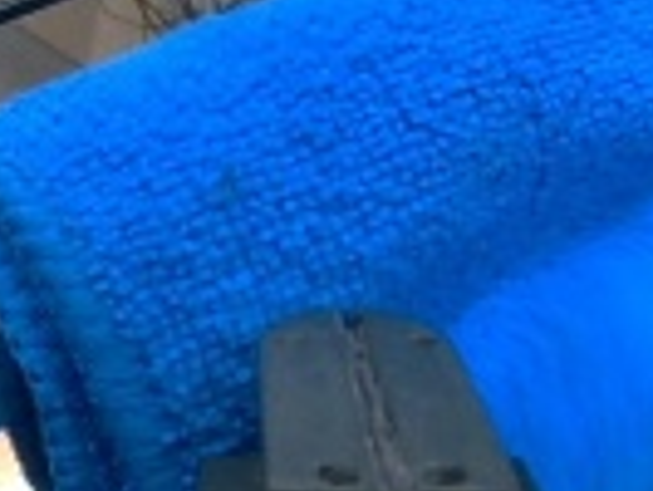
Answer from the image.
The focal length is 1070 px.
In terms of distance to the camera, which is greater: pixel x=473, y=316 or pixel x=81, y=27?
pixel x=81, y=27
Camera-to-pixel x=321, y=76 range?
13.5 centimeters
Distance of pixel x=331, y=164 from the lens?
12.0 centimeters
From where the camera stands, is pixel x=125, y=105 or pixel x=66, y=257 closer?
pixel x=66, y=257
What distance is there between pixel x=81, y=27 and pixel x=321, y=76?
177.0 centimeters
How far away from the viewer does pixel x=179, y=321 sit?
10.1 centimeters
